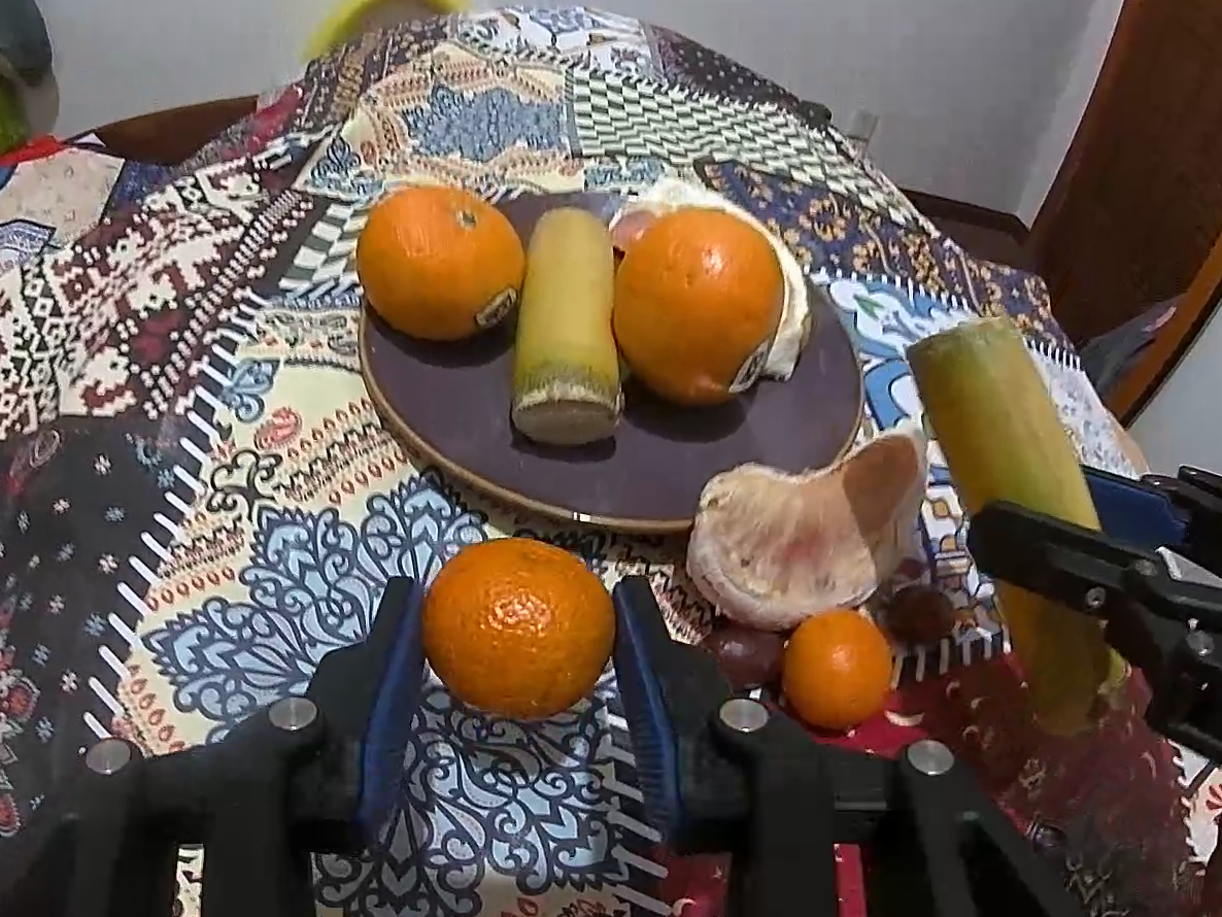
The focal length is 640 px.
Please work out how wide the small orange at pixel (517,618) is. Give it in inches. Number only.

1.3

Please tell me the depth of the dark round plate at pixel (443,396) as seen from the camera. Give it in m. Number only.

0.211

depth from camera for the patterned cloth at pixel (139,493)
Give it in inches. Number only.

7.0

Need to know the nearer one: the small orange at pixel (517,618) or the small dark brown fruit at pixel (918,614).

small orange

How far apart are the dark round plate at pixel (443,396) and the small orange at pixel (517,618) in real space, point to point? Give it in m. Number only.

0.122

